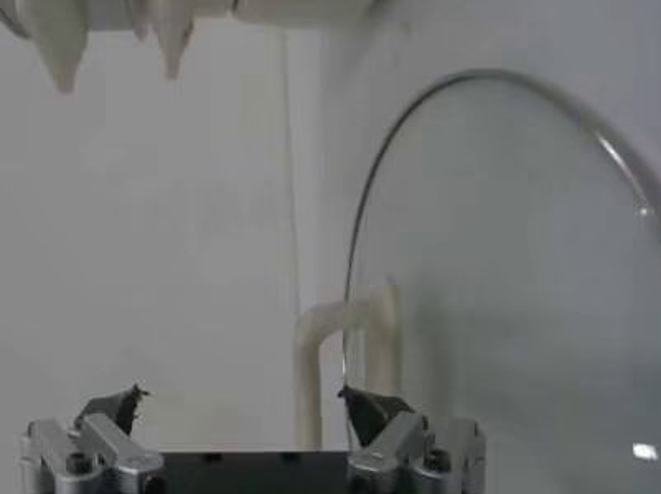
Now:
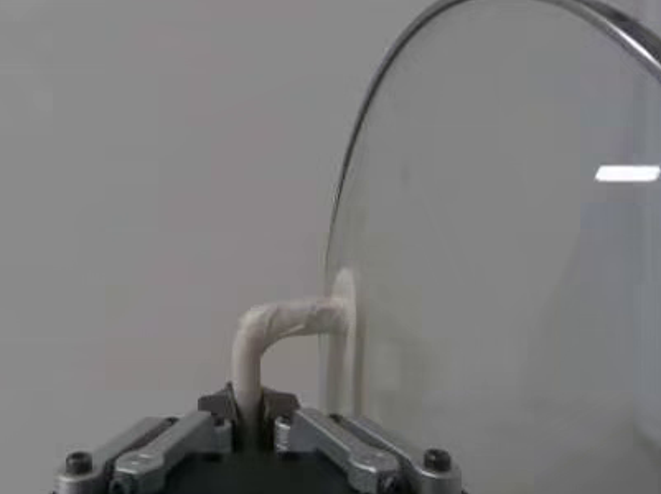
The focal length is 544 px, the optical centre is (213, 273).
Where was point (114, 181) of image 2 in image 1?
out of view
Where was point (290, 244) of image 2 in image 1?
out of view
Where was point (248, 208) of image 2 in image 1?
out of view
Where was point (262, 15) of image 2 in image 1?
out of view
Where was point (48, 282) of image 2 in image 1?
out of view
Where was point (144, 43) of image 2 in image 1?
out of view
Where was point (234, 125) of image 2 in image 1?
out of view
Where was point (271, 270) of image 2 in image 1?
out of view
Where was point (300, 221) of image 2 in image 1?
out of view
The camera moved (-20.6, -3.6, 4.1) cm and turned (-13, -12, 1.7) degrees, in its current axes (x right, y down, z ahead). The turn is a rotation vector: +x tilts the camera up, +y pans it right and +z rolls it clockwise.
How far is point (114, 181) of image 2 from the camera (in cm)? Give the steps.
In image 1: out of view, so can't triangulate
Estimated depth: about 56.1 cm
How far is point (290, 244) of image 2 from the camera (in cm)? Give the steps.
In image 1: out of view, so can't triangulate
Estimated depth: about 55.2 cm
